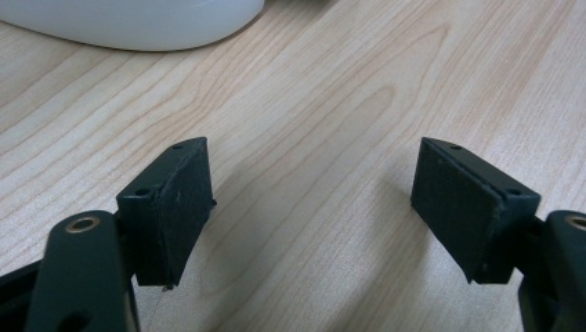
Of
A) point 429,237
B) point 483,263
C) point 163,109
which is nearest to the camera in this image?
point 483,263

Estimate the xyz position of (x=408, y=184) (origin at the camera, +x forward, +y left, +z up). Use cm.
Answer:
(10.8, -4.1, -0.7)

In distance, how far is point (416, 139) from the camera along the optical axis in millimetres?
116

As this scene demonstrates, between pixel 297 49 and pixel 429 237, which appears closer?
pixel 429 237

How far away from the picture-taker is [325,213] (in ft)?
0.34

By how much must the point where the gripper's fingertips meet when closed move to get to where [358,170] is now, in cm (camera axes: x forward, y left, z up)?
(-0.2, -1.4, 0.0)

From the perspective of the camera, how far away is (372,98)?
124mm

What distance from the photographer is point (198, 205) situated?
0.08 m

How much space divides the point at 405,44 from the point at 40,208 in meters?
0.16

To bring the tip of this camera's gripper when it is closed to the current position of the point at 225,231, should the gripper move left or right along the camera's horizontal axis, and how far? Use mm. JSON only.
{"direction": "left", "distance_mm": 32}

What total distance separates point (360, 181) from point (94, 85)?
0.12 meters

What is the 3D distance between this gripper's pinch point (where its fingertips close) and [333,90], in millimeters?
37

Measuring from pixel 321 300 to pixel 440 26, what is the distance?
134mm

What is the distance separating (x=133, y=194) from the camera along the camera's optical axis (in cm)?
6.3

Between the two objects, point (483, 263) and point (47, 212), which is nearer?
point (483, 263)

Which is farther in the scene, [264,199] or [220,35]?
[220,35]

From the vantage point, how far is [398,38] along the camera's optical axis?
5.45 inches

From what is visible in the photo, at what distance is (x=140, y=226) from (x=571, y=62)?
0.18 m

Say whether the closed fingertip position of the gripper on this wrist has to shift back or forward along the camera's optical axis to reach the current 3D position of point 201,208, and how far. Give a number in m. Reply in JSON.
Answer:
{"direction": "back", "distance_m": 0.028}

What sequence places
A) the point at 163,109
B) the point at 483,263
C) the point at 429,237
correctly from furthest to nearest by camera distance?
the point at 163,109 > the point at 429,237 > the point at 483,263

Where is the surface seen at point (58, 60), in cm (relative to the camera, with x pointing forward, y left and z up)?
(13.0, 10.3, 4.7)

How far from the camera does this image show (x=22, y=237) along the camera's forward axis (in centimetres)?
9.8

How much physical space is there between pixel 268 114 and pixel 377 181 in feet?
0.16

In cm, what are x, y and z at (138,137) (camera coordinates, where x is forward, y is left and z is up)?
(11.5, 5.9, 1.1)

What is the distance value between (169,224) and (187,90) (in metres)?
0.07

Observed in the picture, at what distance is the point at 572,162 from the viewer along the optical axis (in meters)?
0.11

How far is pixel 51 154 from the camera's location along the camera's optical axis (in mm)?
111
